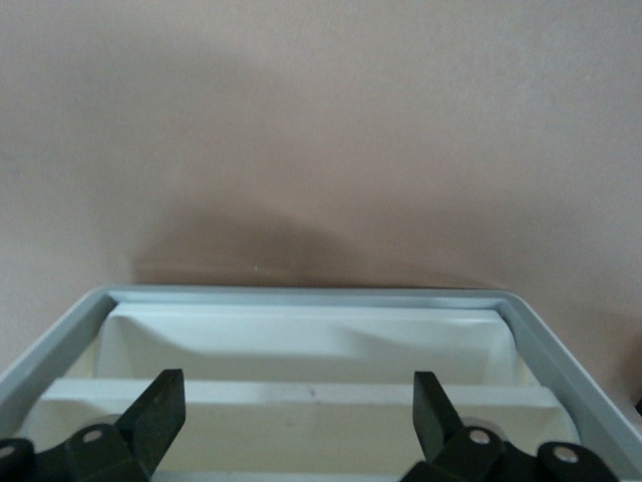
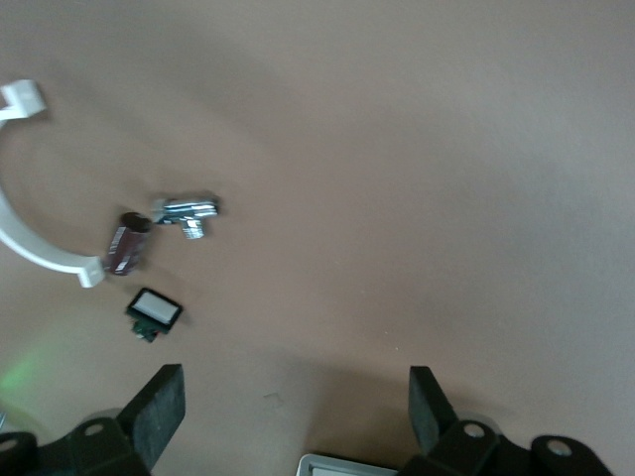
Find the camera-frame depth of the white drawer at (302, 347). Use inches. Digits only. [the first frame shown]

10.2

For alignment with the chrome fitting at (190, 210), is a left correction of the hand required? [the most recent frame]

Yes.

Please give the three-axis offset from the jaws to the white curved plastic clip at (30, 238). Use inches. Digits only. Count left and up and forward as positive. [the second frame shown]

+11.4, +1.8, +9.2

